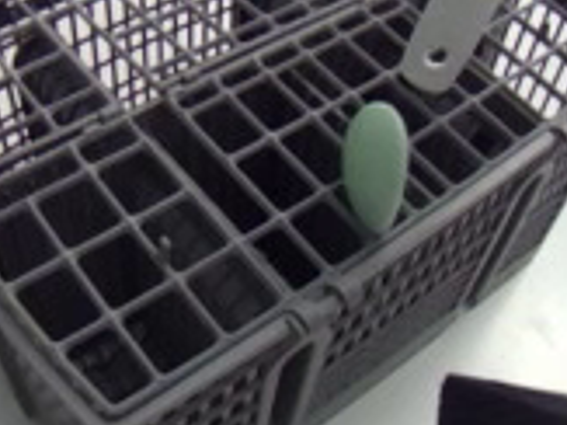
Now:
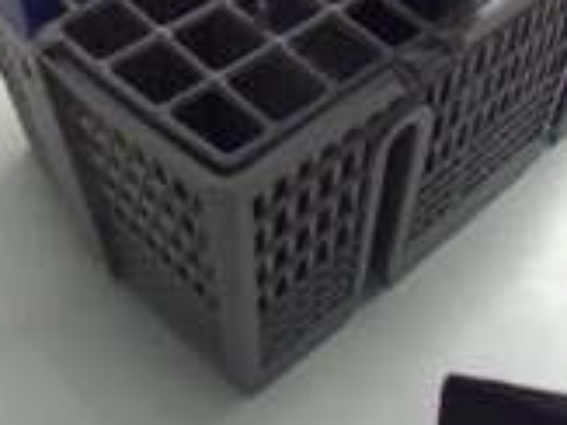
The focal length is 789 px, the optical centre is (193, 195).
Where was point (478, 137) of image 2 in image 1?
[385, 329]
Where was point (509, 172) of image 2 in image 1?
[420, 342]
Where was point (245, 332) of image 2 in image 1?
out of view
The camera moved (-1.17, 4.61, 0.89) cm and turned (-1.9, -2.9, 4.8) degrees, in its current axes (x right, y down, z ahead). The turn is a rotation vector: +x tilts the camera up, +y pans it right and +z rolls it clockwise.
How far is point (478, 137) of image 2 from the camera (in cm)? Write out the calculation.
Same point in image 1: (385, 329)
Lens distortion: too large to triangulate
Depth ≈ 22.8 cm
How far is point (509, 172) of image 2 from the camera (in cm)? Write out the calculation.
Same point in image 1: (420, 342)
Lens distortion: too large to triangulate
Depth ≈ 27.1 cm
